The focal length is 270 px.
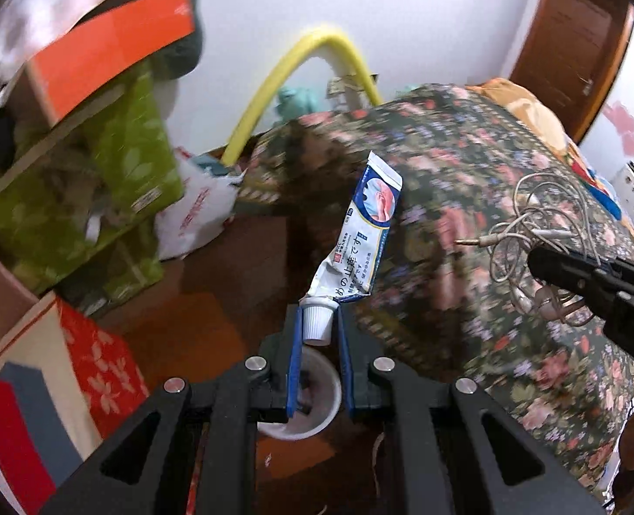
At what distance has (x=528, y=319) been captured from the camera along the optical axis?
0.881ft

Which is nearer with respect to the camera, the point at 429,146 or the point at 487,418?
the point at 487,418

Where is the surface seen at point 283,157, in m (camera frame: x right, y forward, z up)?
(-0.056, 0.422, 0.167)

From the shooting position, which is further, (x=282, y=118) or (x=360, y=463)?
(x=282, y=118)

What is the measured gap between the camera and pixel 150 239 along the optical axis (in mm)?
651

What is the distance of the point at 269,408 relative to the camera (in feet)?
0.216

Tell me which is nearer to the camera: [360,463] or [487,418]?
[487,418]

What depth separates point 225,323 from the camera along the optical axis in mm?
691

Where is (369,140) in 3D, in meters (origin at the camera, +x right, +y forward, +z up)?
(0.079, 0.372, 0.176)

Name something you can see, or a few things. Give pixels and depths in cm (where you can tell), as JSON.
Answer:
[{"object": "white round container", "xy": [321, 418], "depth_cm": 45.2}, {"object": "red flowered box", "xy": [98, 365]}, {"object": "crumpled toothpaste tube", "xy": [361, 235], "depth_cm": 13.2}, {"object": "green leaf-patterned bag", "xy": [116, 169], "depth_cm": 33.0}, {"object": "orange box", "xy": [112, 47]}, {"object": "bent yellow foam tube", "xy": [283, 71], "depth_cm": 80.0}]

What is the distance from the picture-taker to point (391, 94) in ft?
4.228

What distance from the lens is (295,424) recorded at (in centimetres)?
53.4

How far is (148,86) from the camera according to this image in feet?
0.942

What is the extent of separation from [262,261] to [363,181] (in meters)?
0.706

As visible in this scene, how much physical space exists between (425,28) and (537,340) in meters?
1.546

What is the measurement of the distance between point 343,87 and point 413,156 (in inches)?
36.70

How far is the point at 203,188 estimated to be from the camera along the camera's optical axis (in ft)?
2.266

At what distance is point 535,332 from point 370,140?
372mm
